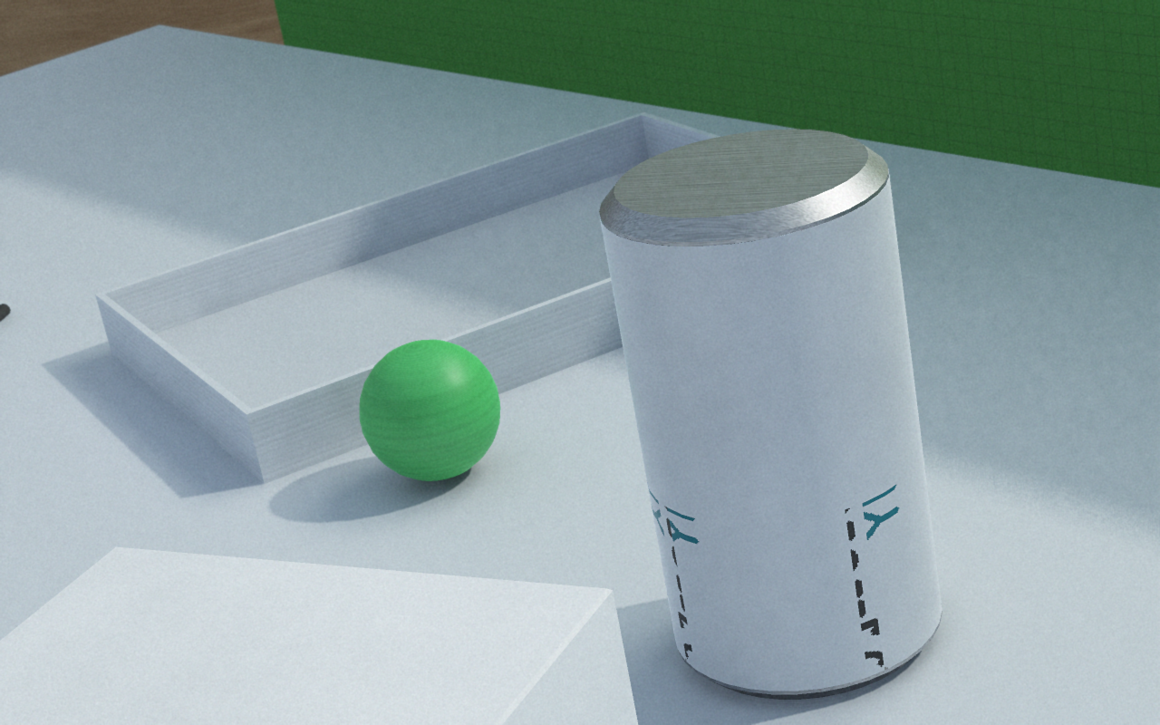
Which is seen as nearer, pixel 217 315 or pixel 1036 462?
pixel 1036 462

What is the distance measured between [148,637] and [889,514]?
0.169m

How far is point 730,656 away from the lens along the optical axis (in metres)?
0.496

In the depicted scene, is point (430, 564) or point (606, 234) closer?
point (606, 234)

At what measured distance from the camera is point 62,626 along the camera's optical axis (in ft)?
1.425

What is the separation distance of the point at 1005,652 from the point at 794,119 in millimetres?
576

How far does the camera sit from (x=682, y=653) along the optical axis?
514 millimetres

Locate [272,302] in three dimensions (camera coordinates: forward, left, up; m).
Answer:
(0.810, 0.118, 0.023)

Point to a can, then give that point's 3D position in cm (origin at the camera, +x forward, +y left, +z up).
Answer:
(777, 409), at (46.4, -4.3, -1.0)

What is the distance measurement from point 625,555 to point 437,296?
0.749ft

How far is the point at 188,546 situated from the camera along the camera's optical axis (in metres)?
0.632

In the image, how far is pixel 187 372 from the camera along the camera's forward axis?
704mm

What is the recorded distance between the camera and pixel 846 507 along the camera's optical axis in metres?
0.476

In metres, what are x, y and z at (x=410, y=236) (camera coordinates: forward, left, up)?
(0.843, 0.067, 0.050)

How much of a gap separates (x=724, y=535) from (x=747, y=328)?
5.3 centimetres

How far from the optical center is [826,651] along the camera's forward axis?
48.8cm

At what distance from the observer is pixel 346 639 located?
409 mm

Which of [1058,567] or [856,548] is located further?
[1058,567]
